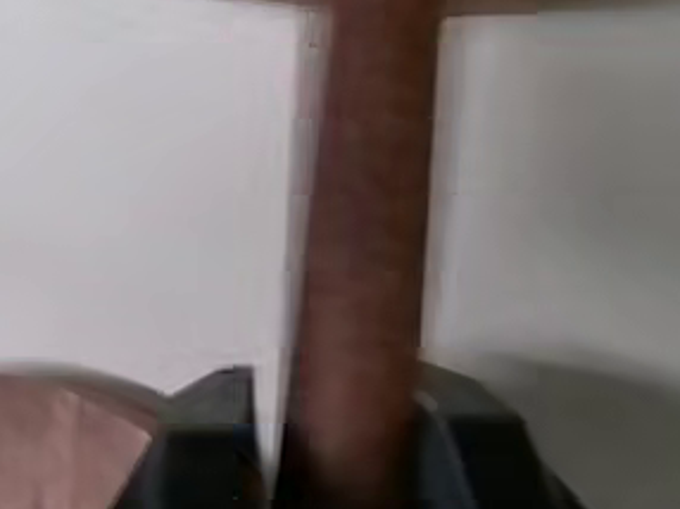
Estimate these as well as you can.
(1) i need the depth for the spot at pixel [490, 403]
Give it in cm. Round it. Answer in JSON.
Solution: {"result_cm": 8}
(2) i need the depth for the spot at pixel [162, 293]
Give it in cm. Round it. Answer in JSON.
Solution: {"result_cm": 13}
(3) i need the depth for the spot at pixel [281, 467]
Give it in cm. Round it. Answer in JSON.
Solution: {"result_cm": 8}
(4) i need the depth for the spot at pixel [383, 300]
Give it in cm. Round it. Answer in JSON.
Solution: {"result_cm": 8}
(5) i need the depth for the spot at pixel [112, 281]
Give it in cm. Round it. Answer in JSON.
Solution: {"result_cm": 14}
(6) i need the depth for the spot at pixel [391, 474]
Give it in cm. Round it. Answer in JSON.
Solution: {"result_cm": 8}
